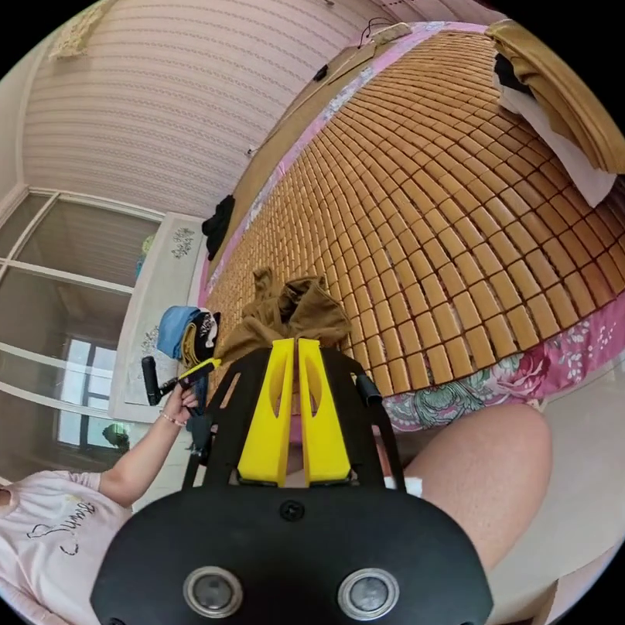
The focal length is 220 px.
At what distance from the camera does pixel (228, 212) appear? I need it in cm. 143.4cm, roughly.
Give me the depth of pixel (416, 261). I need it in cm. Pixel (416, 261) sits about 25.2cm away.
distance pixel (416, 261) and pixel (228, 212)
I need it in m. Looks like 1.544m.
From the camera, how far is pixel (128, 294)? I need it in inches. Roughly 50.0in from the viewpoint.
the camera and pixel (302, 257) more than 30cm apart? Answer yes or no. yes
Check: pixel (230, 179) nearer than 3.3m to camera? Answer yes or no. yes
